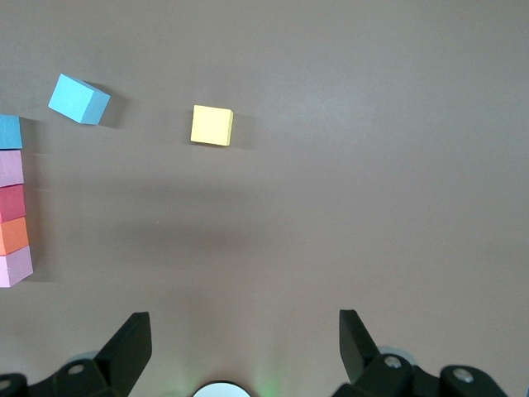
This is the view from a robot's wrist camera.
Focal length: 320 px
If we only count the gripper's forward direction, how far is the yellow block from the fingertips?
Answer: 395 mm
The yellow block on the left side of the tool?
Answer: Yes
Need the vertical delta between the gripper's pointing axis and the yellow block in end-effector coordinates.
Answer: Up 146 mm
